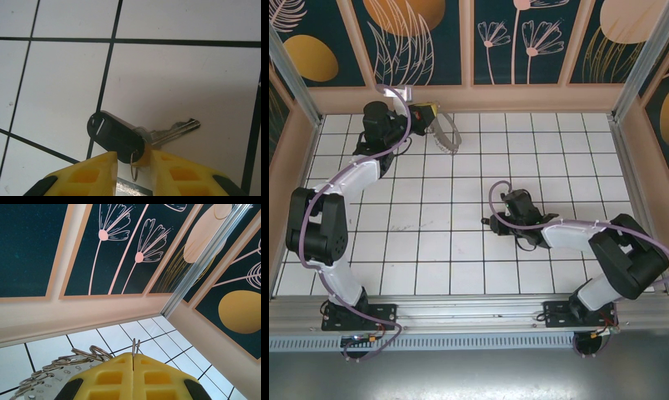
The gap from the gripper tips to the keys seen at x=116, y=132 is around 2.6 centimetres.
